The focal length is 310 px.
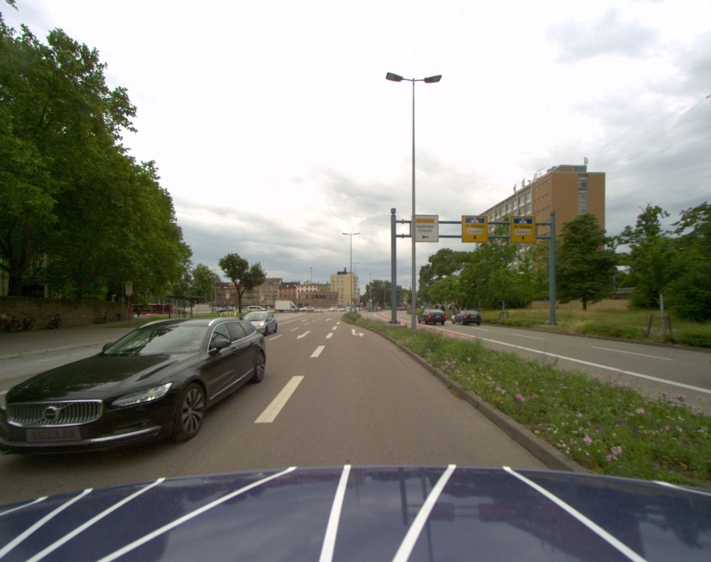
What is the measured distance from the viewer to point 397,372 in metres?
7.71

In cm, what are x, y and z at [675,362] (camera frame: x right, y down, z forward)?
(966, 250, 946)

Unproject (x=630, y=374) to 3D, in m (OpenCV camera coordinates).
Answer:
(6.68, 2.30, 7.57)

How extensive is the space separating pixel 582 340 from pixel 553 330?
12.1 feet

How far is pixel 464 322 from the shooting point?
2720cm

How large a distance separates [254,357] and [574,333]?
732 inches

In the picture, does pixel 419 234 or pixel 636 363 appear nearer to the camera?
pixel 636 363

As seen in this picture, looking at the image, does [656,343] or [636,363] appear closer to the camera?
[636,363]

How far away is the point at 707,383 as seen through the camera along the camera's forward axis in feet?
22.2

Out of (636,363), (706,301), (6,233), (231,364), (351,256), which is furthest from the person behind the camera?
(351,256)

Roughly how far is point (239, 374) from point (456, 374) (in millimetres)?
4492

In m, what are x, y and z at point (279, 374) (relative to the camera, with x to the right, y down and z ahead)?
(-2.05, 2.47, 7.94)

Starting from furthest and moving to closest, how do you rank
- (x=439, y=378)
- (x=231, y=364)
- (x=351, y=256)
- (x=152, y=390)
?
(x=351, y=256)
(x=439, y=378)
(x=231, y=364)
(x=152, y=390)

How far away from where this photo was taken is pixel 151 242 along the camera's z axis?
30.4 m

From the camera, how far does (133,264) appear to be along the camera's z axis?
22.8m

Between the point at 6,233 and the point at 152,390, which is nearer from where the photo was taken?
the point at 152,390

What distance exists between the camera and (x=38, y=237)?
21298 millimetres

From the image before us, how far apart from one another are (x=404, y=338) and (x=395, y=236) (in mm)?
8256

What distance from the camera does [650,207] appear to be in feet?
108

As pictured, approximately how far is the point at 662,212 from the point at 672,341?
92.6 feet

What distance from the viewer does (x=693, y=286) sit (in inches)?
813

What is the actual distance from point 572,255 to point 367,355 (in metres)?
33.3

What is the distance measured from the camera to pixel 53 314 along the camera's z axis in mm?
21838
